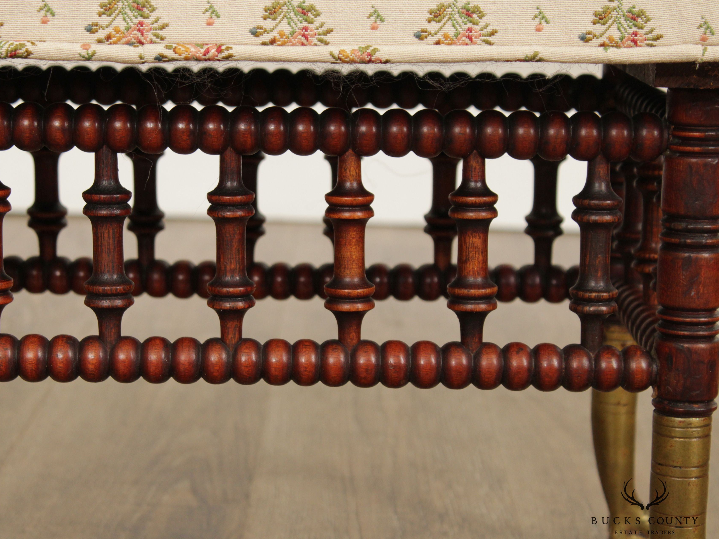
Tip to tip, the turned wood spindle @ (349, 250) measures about 11.2cm.
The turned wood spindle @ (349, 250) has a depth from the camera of 78.4cm.
